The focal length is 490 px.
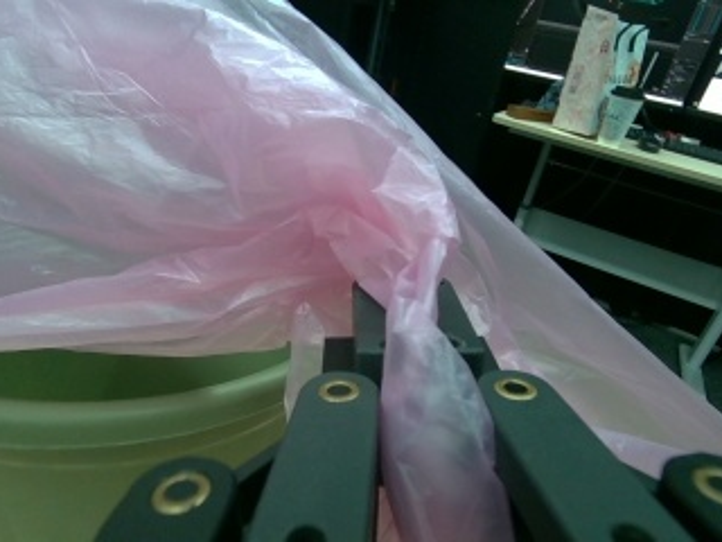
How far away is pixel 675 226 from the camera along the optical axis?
1.766 metres

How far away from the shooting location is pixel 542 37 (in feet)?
5.281

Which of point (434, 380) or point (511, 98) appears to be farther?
point (511, 98)

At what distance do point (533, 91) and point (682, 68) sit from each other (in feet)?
1.437

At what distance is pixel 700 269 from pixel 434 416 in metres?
2.013

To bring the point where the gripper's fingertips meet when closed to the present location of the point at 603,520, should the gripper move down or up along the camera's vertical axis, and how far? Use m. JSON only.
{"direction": "down", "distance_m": 0.018}

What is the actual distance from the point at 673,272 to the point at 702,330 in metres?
0.314

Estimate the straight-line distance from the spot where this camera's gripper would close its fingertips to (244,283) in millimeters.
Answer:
47

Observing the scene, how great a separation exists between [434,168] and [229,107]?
63 mm

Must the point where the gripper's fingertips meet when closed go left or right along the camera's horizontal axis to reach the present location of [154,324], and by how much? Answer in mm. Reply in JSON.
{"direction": "left", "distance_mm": 59}

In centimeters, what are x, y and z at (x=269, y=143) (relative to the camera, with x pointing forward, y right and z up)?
(13.5, -2.5, 3.5)

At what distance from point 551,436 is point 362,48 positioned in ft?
6.664

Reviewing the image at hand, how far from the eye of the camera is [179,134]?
0.150 metres

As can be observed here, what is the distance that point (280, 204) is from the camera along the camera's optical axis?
0.138 metres

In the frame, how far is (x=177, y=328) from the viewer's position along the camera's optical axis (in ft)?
0.405

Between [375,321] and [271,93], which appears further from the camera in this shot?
[271,93]

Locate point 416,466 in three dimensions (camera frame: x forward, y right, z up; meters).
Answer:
(0.068, 0.008, -0.027)

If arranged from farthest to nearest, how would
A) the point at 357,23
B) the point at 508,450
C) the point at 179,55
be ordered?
the point at 357,23
the point at 179,55
the point at 508,450

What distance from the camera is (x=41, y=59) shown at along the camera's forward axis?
15.9 centimetres

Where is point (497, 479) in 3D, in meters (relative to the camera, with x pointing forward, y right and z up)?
(0.066, 0.018, -0.028)

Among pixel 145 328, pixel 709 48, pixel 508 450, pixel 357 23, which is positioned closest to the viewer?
pixel 508 450

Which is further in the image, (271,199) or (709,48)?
(709,48)

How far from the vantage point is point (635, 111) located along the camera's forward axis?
1270 millimetres

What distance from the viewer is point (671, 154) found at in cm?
137.7

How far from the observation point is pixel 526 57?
5.410 feet

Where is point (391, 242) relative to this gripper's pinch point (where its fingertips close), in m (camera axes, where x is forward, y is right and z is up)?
(0.002, -0.001, 0.013)
